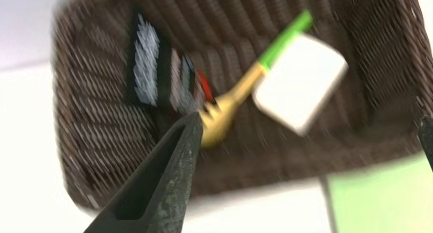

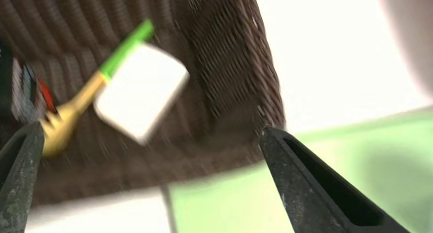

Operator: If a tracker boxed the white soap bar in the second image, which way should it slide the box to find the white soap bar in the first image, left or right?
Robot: right
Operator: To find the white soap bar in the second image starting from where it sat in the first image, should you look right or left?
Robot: left
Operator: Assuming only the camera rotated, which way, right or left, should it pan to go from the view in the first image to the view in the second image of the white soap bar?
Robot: right
